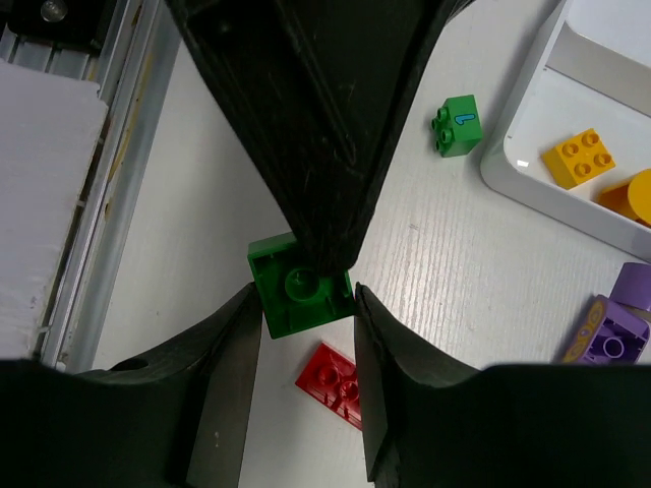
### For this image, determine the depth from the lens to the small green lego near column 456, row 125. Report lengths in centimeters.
~26.6 cm.

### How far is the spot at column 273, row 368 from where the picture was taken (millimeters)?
~275 mm.

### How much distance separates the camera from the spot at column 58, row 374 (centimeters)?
~3.9 cm.

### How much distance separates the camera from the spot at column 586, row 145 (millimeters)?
~272 mm.

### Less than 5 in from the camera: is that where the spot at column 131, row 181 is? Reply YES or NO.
NO.

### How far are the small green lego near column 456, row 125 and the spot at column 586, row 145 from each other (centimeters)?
~9.4 cm.

